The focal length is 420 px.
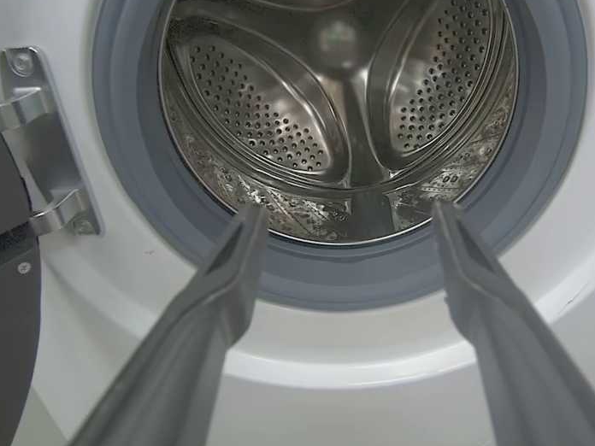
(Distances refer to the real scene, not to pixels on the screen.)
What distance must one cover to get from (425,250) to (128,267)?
0.848 feet

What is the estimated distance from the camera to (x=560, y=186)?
30.0 cm

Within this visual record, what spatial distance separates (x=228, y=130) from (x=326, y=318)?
1.437ft

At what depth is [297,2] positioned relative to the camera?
589 mm

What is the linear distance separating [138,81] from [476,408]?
16.90 inches

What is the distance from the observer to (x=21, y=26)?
0.905ft

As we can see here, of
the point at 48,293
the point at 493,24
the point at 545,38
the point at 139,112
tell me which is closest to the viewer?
the point at 545,38

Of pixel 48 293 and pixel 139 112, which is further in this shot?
pixel 48 293

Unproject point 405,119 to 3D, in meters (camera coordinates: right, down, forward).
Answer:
(0.180, -0.173, 0.675)

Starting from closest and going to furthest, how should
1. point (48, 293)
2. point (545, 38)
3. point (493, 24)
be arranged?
point (545, 38), point (48, 293), point (493, 24)

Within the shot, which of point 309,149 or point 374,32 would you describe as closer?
point 374,32

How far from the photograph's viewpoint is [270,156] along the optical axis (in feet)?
2.45

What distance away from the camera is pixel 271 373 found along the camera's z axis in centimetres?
41.7

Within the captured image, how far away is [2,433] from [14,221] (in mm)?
150

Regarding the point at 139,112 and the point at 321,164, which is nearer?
the point at 139,112

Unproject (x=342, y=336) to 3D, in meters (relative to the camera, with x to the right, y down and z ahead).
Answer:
(0.043, 0.107, 0.403)

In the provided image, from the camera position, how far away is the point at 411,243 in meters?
0.41

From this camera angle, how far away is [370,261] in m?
0.41

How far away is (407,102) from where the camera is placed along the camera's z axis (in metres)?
0.66

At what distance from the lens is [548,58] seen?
0.25 metres

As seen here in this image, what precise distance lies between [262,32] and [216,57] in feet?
0.30

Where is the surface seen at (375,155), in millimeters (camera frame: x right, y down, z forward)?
(136, -117, 714)

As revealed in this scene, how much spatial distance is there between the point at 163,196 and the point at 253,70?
0.40 m
